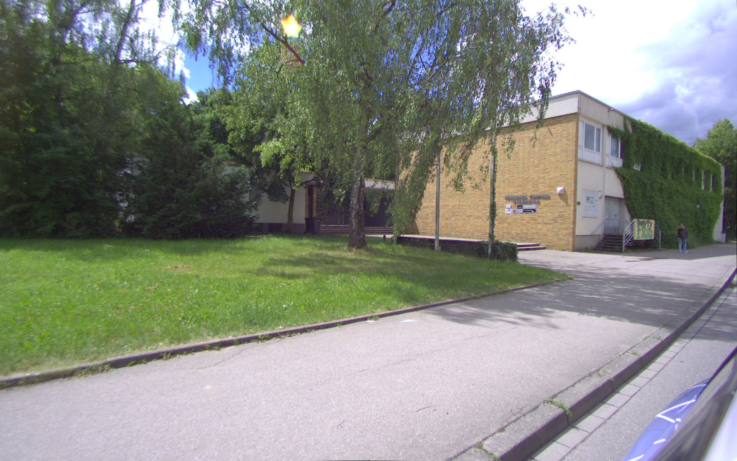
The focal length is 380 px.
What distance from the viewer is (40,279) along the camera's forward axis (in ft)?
21.6

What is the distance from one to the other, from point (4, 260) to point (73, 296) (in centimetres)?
464

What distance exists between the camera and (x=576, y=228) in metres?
20.3

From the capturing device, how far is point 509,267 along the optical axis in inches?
413

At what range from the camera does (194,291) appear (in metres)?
6.10

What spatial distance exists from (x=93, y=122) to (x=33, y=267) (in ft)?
30.1

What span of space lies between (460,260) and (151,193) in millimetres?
12419

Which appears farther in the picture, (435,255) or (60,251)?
(435,255)

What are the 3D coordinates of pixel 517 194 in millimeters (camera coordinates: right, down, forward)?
(9234, -1833, 22878)

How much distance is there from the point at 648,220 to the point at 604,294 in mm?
19000

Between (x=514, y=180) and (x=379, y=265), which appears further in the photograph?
(x=514, y=180)

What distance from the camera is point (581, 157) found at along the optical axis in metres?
20.5

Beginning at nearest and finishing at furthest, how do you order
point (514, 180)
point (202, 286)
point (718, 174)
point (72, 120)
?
point (202, 286), point (72, 120), point (514, 180), point (718, 174)

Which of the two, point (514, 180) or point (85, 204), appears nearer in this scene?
point (85, 204)

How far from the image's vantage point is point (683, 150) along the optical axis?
3082 centimetres

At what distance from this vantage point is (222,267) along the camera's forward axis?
28.0 ft

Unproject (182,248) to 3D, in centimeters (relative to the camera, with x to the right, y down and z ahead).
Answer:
(-550, 65, 1159)

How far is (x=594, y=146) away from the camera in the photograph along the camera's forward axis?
70.8 ft

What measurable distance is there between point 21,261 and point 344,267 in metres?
7.09

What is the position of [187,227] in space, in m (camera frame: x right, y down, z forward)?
(-7.24, 0.05, 15.65)

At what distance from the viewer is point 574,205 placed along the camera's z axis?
799 inches

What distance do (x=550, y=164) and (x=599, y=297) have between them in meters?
15.8

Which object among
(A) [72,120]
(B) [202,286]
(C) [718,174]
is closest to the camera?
(B) [202,286]
